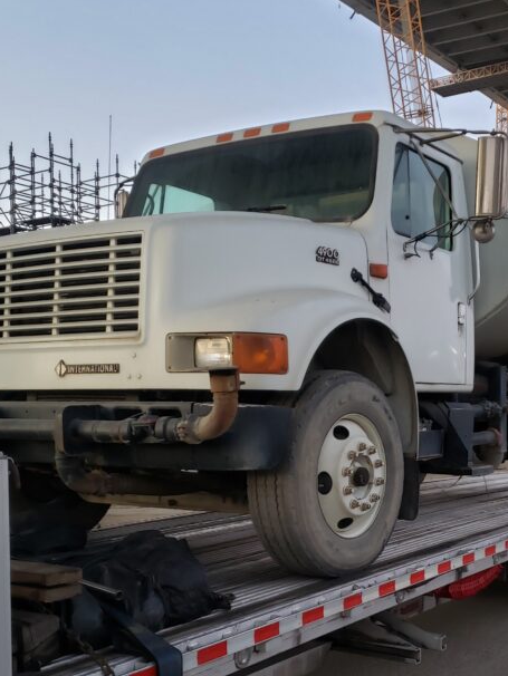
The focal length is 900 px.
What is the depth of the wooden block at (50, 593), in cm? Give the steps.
Edge pixels: (11, 595), (80, 593)
Actual size ≈ 23.5 cm
Apparent size = sqrt((80 - 11)^2 + (595 - 593)^2) = 69 px
Depth = focal length * actual size / apparent size = 900 * 23.5 / 69 = 306.5 cm
